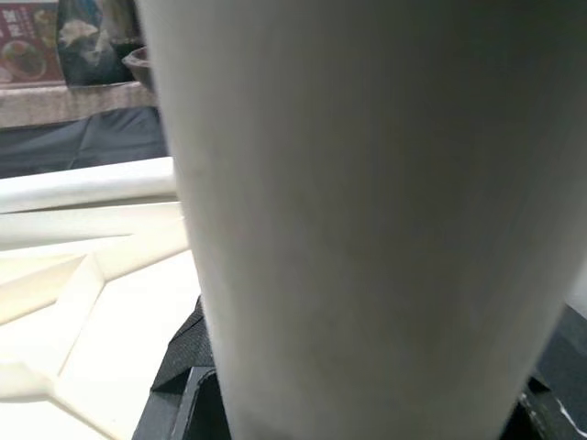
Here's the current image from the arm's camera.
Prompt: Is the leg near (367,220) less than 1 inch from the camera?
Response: No

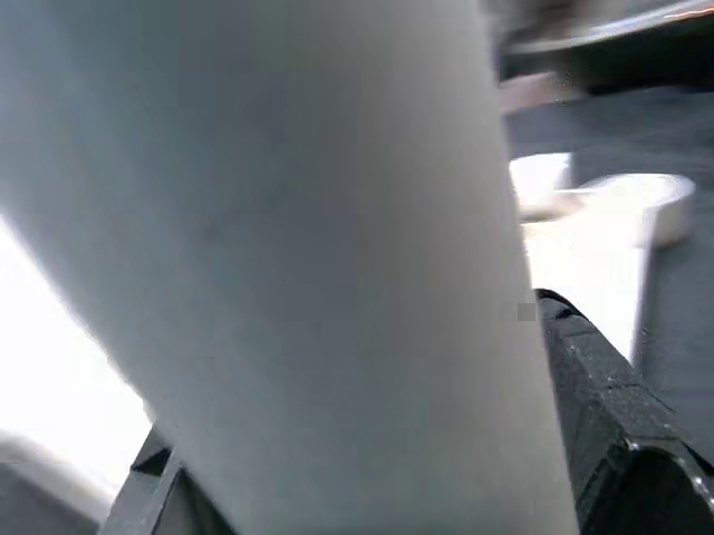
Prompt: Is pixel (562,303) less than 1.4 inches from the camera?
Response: No

